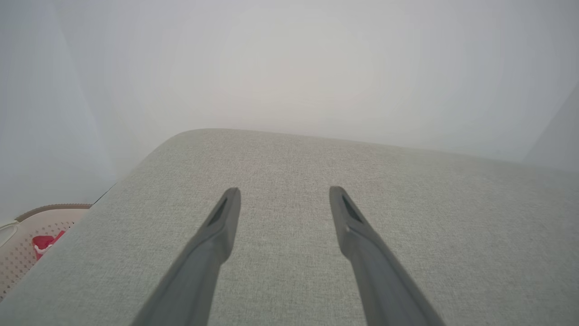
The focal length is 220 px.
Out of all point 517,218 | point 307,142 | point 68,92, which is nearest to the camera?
point 517,218

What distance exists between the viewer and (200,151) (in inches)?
15.45

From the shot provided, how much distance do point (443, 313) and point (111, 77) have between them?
31.42 inches

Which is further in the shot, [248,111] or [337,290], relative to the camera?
[248,111]

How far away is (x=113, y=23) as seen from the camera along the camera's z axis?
1.661 feet

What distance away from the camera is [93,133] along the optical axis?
2.243ft

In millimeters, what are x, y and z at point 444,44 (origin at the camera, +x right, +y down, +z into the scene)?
(366, -264, 510)

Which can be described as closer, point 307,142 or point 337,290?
point 337,290

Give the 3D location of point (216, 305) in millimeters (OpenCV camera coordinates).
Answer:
(-62, 127, 190)

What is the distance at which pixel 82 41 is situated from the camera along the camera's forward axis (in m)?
0.53

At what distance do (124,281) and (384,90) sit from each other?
614 mm

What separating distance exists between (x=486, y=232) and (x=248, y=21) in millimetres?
562

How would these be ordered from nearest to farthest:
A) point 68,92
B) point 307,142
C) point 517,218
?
point 517,218 → point 307,142 → point 68,92

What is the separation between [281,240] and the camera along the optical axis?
24.3 cm

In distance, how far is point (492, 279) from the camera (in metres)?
0.21

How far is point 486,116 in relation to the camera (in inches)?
23.81

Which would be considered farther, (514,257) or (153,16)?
(153,16)

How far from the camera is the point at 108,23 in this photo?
50.7 centimetres

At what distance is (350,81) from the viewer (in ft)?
1.84

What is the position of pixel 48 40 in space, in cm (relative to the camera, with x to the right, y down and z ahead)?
(-57.0, -27.8, 49.8)

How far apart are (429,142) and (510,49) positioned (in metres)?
0.28

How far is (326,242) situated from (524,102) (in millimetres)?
735

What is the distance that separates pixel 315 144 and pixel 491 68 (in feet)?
1.69
